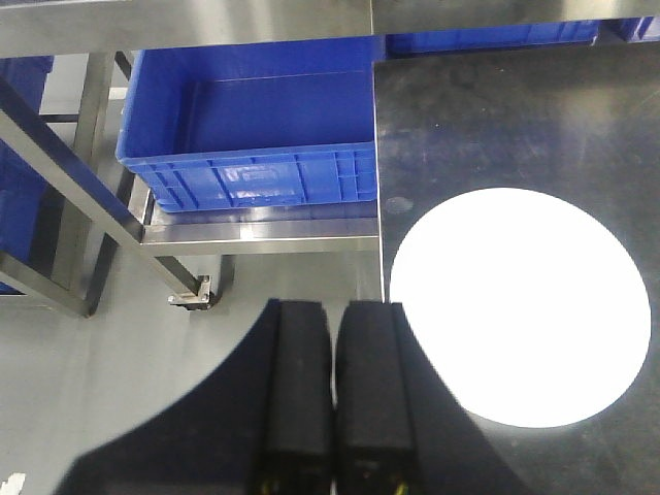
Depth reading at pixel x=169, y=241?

0.912m

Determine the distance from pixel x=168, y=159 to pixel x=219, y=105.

0.296m

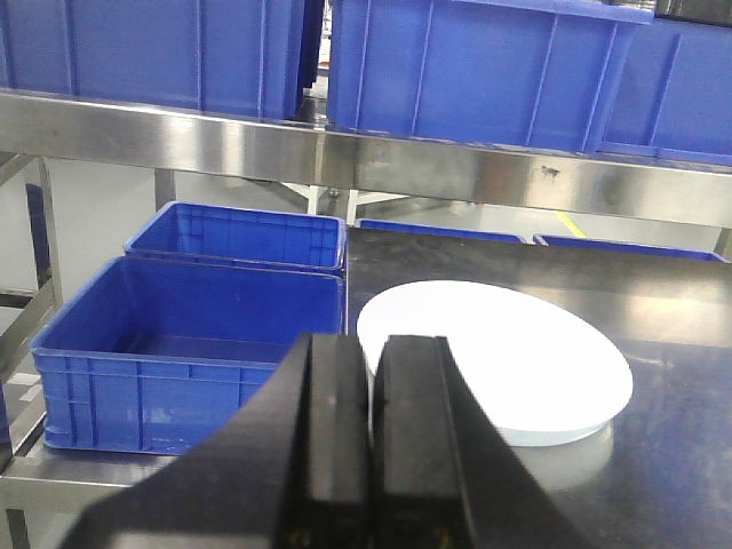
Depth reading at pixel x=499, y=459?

0.079m

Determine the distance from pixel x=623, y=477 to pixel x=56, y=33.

0.631m

